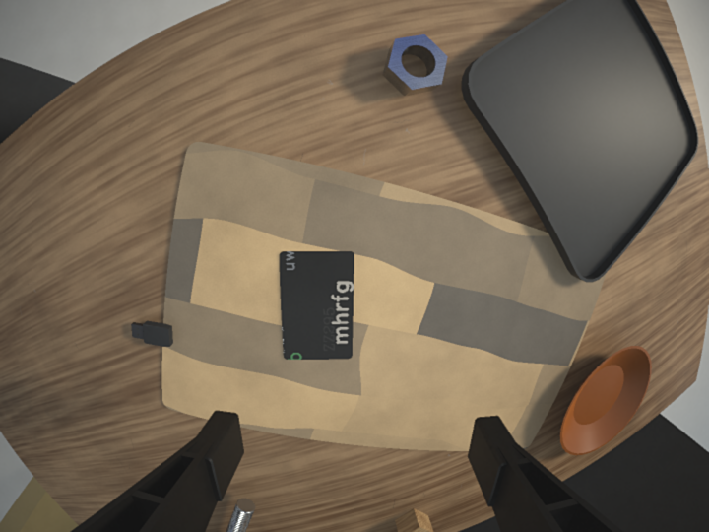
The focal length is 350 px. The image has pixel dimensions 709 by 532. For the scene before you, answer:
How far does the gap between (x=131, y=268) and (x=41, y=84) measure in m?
0.243

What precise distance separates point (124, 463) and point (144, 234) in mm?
258

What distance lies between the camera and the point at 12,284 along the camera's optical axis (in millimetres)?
225

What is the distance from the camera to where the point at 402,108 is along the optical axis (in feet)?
0.766

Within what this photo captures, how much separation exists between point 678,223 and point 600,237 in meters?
0.158

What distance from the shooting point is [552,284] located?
0.278 meters

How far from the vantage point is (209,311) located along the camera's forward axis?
0.821 feet

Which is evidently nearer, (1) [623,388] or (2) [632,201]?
(2) [632,201]

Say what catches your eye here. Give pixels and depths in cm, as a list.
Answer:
- plug (154, 333): 24.1 cm
- block (414, 522): 31.4 cm
- tray (586, 124): 24.4 cm
- card (317, 303): 25.7 cm
- nut (422, 52): 21.4 cm
- plate (606, 401): 32.3 cm

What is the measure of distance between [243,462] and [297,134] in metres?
0.295

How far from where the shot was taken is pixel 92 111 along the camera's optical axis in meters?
0.204

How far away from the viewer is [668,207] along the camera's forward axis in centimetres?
28.0

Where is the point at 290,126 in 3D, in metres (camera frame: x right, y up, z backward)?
(-0.045, 0.097, -0.229)

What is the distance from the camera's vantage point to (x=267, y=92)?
0.221 meters

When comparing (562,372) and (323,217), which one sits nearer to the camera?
(323,217)

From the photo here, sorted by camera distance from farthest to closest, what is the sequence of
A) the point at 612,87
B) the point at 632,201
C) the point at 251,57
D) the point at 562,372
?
the point at 562,372
the point at 632,201
the point at 612,87
the point at 251,57

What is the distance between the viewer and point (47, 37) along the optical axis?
816 mm

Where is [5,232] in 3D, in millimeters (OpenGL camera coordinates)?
(-327, 32, -213)
